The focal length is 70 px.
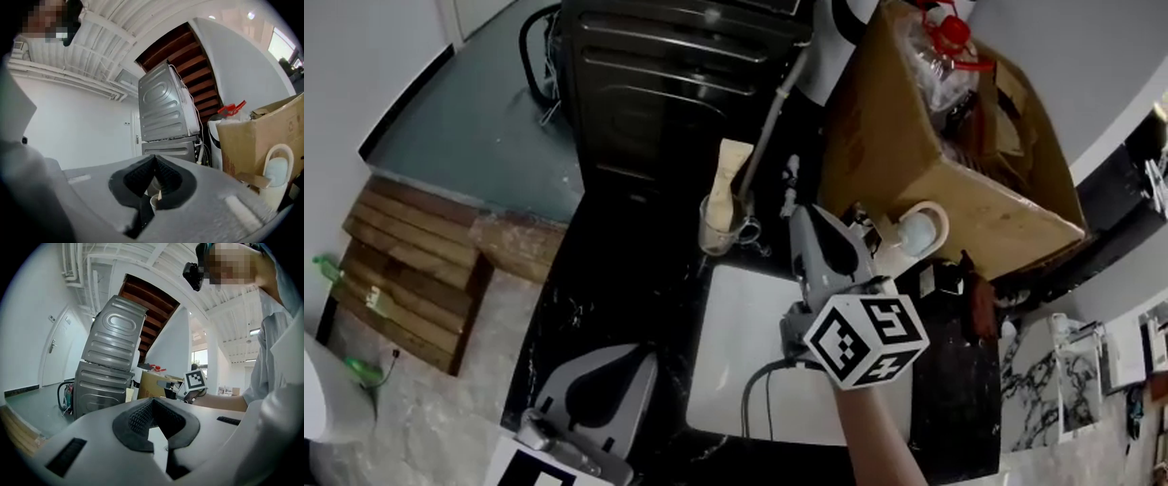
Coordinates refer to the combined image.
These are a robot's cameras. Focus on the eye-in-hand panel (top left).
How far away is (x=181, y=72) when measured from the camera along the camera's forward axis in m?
1.302

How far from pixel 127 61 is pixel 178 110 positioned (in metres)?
1.459

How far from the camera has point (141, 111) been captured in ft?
2.589

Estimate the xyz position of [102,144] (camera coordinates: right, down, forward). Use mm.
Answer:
(-1306, 660, 1504)

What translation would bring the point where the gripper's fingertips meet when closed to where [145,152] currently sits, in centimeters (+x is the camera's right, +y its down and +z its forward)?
(-8.4, 28.6, 56.7)

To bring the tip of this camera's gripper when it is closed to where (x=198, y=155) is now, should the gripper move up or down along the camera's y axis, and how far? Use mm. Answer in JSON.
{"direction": "down", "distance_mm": 210}

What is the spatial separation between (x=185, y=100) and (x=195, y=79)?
1140 millimetres

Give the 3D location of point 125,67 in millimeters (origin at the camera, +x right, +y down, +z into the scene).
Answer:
(-616, -1101, 1299)

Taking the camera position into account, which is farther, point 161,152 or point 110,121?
point 110,121

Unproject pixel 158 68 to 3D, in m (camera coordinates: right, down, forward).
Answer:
(0.048, -0.585, 0.731)

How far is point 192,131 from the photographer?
49.7cm

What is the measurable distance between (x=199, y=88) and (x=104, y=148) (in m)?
2.721

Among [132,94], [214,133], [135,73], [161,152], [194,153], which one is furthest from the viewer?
[132,94]

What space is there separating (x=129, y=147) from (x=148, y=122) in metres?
1.762

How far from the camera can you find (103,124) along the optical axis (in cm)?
168.0

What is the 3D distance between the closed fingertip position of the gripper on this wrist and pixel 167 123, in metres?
0.483

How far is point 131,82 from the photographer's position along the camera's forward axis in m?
1.838

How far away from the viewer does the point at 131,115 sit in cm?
247.8

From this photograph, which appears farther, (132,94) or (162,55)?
(132,94)

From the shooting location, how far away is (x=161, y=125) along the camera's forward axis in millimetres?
609

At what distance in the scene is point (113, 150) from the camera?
1.688 metres

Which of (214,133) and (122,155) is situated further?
(122,155)

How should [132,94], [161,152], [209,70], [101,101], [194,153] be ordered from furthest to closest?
[132,94] → [101,101] → [209,70] → [161,152] → [194,153]

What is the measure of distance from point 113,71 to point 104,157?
6.613ft

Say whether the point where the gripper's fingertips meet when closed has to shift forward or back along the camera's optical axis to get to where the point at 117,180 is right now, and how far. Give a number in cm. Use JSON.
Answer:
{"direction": "back", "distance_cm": 6.3}

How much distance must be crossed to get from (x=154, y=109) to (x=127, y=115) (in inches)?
75.79

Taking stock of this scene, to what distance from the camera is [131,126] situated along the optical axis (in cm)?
234.9
